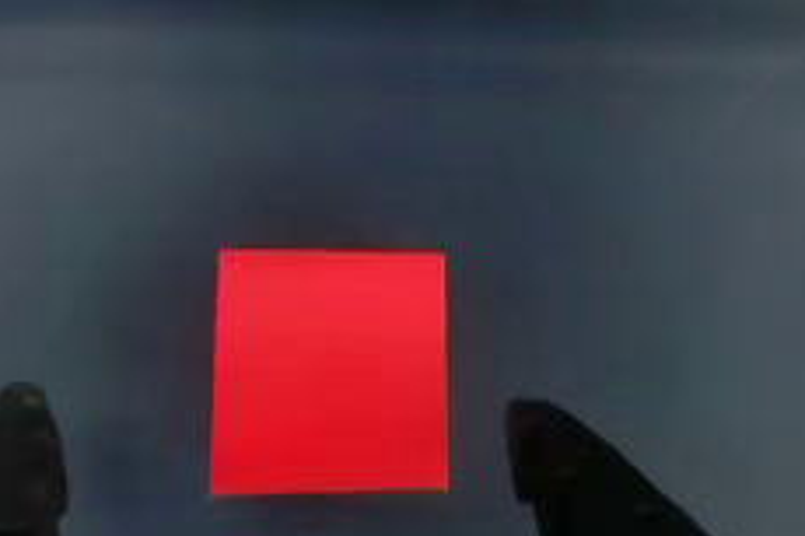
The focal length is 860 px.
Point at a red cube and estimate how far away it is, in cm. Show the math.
Pixel: (334, 373)
Endpoints: (330, 250), (330, 492)
Span in the image = 492 - 250 = 242 px
Real span ~ 3.0 cm
Depth = focal length * real span / span in the image = 860 * 3.0 / 242 = 10.7 cm
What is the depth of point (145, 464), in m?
0.13
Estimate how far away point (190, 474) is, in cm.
13.3
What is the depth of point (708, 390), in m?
0.15
